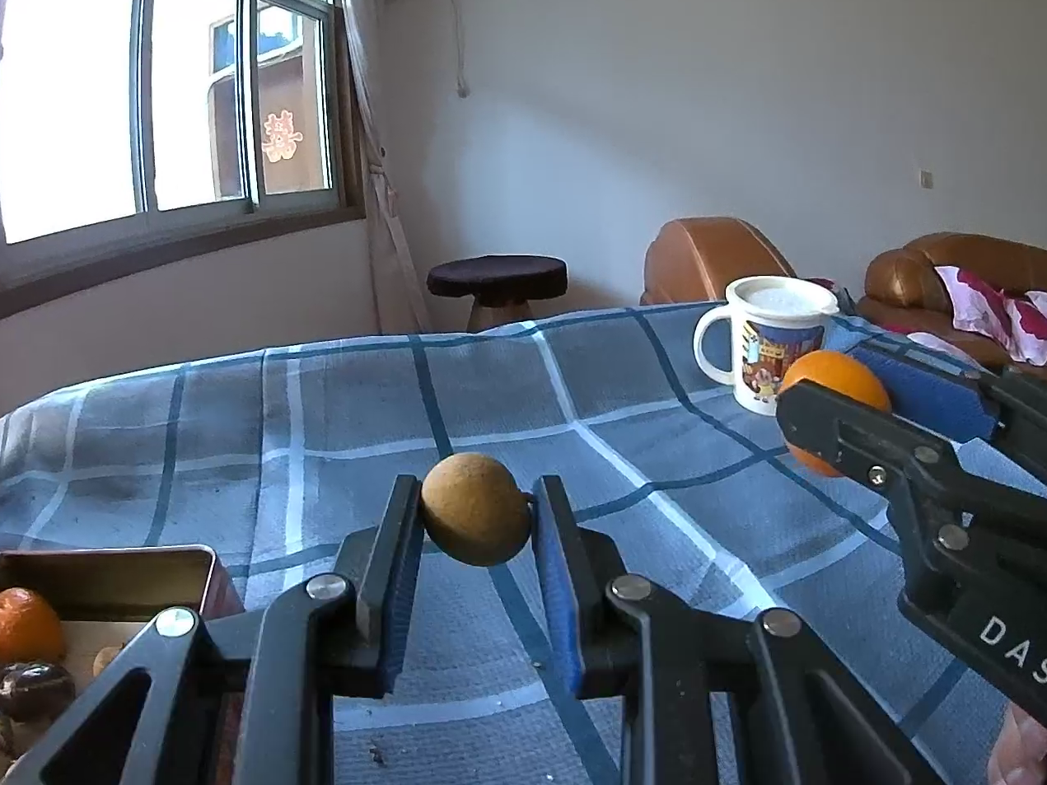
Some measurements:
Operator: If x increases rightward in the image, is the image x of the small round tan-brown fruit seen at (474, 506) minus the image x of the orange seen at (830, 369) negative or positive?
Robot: negative
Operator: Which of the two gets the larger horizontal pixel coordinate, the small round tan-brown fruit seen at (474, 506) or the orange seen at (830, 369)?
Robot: the orange
